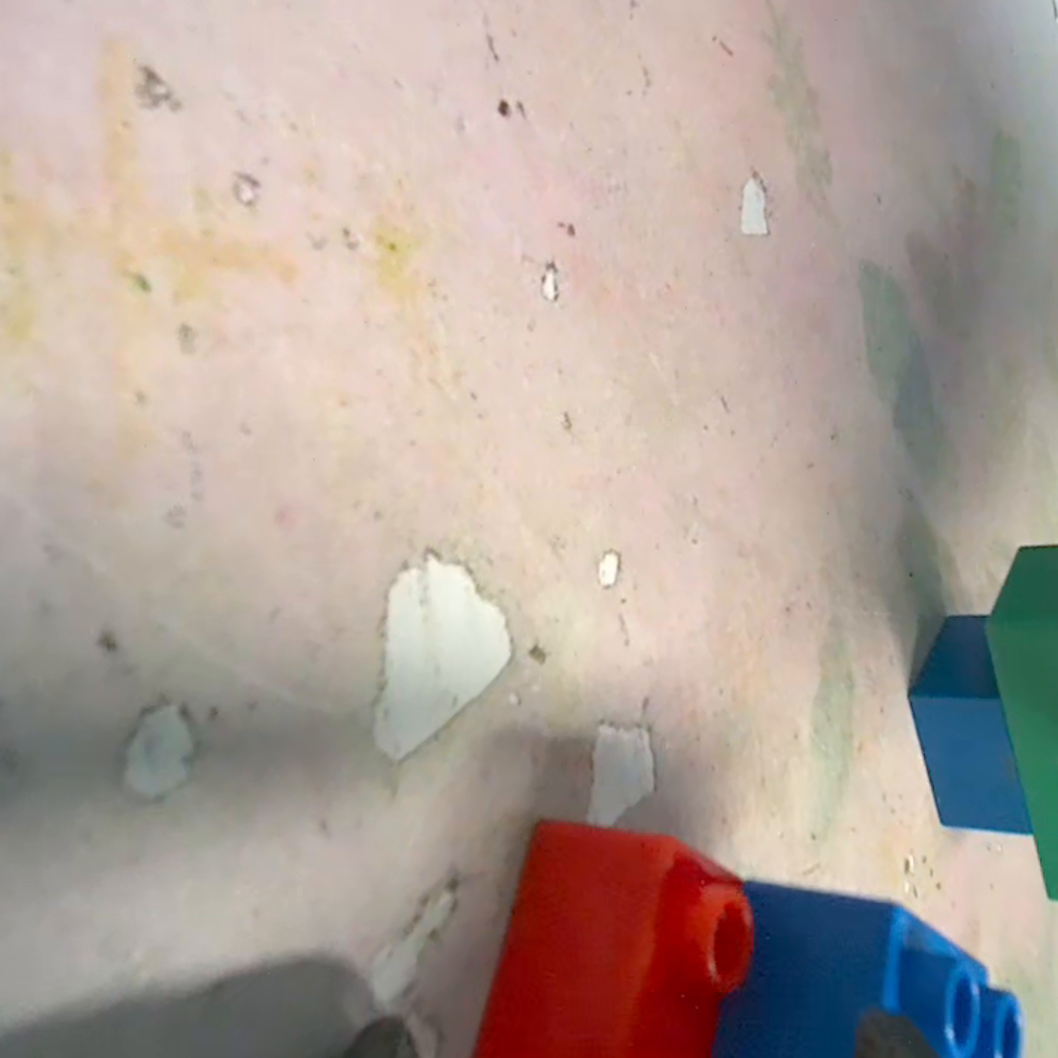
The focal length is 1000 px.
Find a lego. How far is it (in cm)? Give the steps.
Position in the image: (628, 933)
Endpoints: (495, 978), (714, 1038)
Apparent size = √((714 - 495)² + (1038 - 978)²) = 227 px
Physical size ≈ 2.3 cm
Depth = focal length · physical size / apparent size = 1000 · 2.3 / 227 = 10.1 cm
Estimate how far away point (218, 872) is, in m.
0.084
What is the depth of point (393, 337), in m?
0.103
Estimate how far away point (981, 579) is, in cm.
24.6
